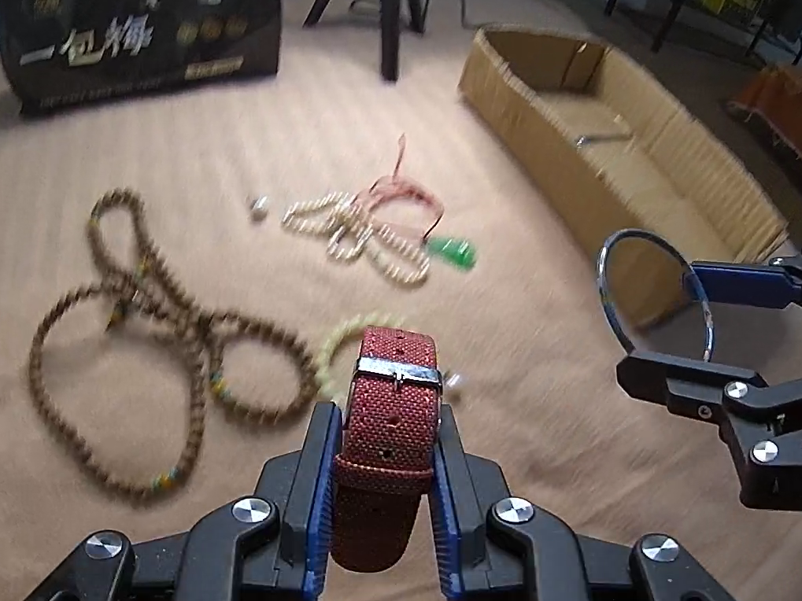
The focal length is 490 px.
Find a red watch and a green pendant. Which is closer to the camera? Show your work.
Red watch: at (383, 467), depth ~ 9.7 cm
Green pendant: at (457, 251), depth ~ 28.7 cm
Compare the depths: 9.7 < 28.7
Answer: red watch
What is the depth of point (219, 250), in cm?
26.2
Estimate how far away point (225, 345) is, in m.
0.230
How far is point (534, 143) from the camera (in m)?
0.308
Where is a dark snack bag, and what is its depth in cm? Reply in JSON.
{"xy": [108, 9], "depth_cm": 28.2}
